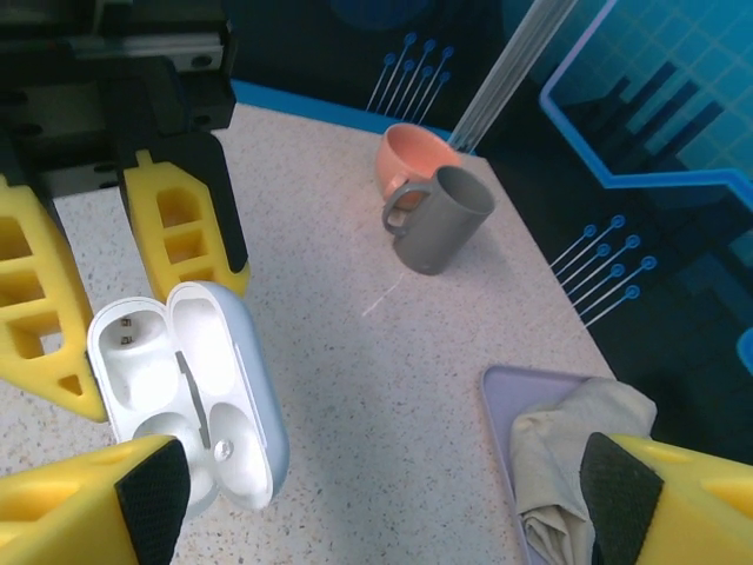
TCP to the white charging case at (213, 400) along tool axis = 2.2 cm
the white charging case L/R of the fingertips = Left
